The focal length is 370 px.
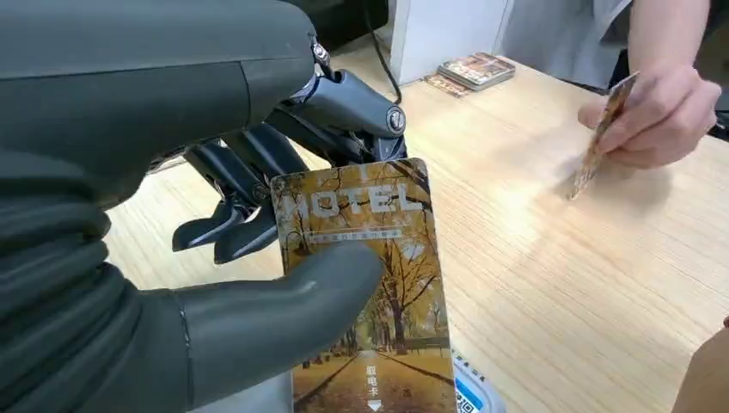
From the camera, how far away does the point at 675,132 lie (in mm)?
240

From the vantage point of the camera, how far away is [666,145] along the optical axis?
9.80 inches

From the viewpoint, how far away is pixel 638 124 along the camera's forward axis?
246 millimetres
